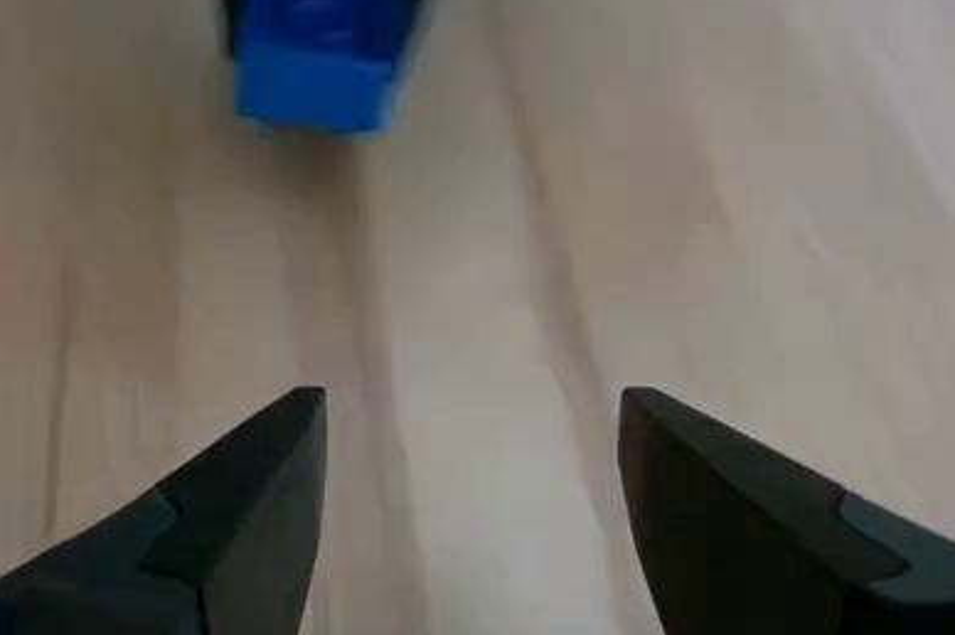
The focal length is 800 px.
The small blue block within 4.7cm of the fingers' ends?
A) No B) Yes

A)

